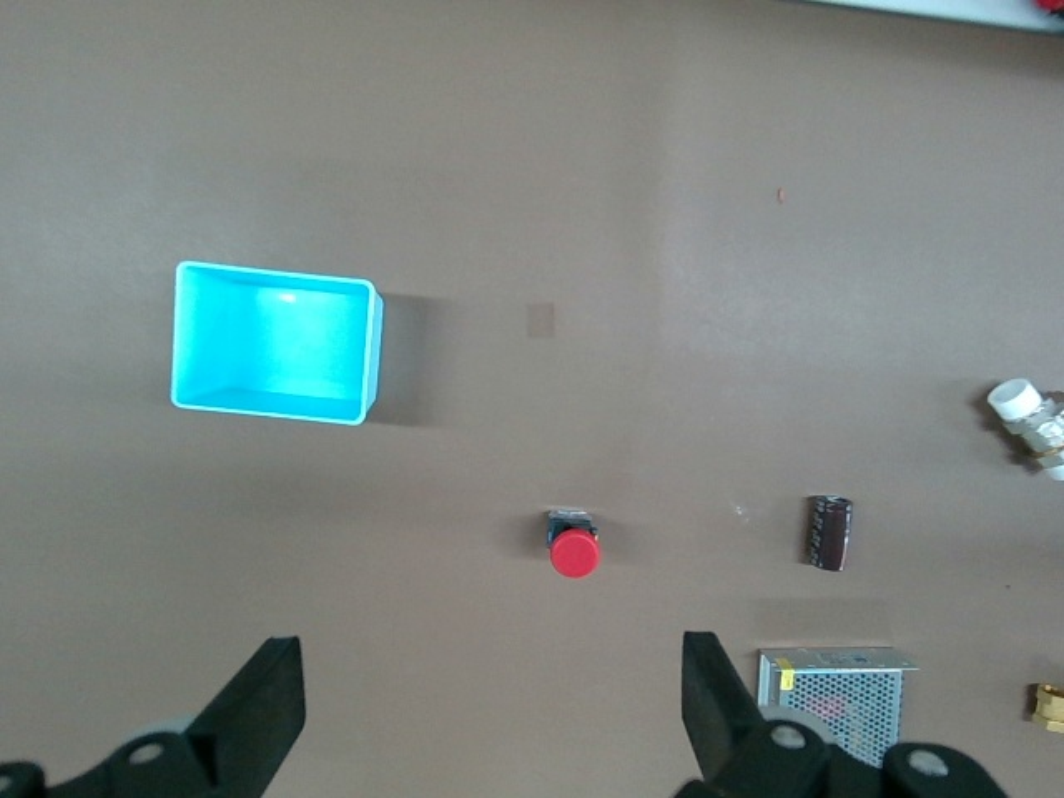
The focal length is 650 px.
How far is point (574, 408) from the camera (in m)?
0.56
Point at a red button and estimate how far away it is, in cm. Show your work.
Position in the image: (574, 549)
Edge pixels: (551, 553), (599, 553)
Size in pixels = 599 - 551 = 48 px
Actual size ~ 3.7 cm
Distance = focal length * actual size / size in pixels = 650 * 3.7 / 48 = 50.1 cm
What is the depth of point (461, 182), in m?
0.54
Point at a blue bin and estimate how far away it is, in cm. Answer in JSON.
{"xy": [283, 344], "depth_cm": 54.7}
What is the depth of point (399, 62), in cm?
52.3
